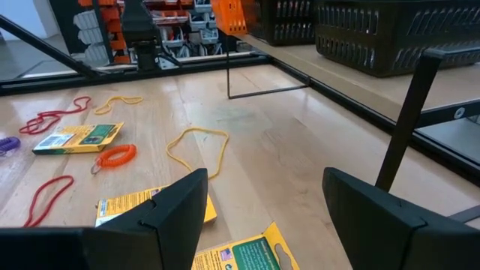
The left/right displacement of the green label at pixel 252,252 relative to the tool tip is 1mm left.
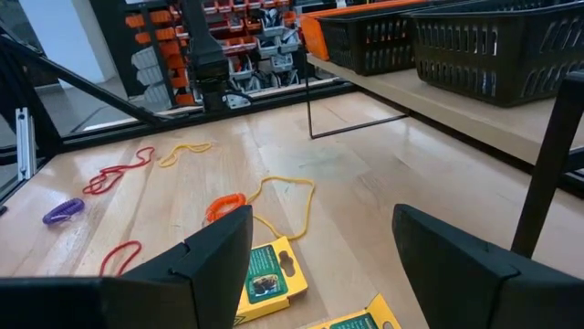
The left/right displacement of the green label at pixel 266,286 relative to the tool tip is 35mm left.
